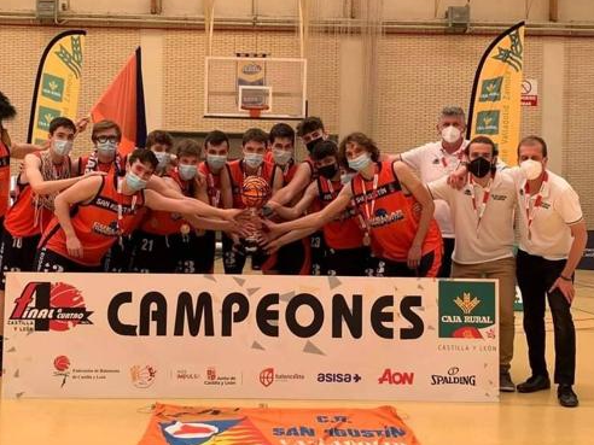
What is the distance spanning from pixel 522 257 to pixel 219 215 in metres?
2.36

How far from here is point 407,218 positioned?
215 inches

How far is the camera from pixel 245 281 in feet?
17.0

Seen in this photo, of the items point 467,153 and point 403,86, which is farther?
point 403,86

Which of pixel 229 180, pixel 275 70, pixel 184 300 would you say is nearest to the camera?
pixel 184 300

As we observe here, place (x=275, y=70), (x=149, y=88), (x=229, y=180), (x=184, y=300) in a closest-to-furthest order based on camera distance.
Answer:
1. (x=184, y=300)
2. (x=229, y=180)
3. (x=275, y=70)
4. (x=149, y=88)

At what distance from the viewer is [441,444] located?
430 centimetres

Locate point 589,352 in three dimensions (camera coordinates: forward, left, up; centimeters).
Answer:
(750, -292, -130)

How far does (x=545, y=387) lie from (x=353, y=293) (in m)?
1.82

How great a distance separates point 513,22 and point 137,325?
17.0 meters

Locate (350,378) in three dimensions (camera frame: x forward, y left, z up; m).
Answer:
(5.21, -0.38, -1.09)

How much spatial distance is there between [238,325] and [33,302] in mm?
1421

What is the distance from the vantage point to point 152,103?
1926 centimetres

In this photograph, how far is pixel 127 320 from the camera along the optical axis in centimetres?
510

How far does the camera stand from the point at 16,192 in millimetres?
6098

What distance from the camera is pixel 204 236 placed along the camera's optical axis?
6.22 meters

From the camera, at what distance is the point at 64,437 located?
426 centimetres

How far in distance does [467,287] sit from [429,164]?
4.15 ft

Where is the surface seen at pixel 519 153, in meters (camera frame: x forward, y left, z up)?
(5.65, -1.68, 0.52)

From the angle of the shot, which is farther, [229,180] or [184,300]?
[229,180]

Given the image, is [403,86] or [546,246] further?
[403,86]

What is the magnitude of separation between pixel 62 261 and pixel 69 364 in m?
0.79

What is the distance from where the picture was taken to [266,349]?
17.1 ft
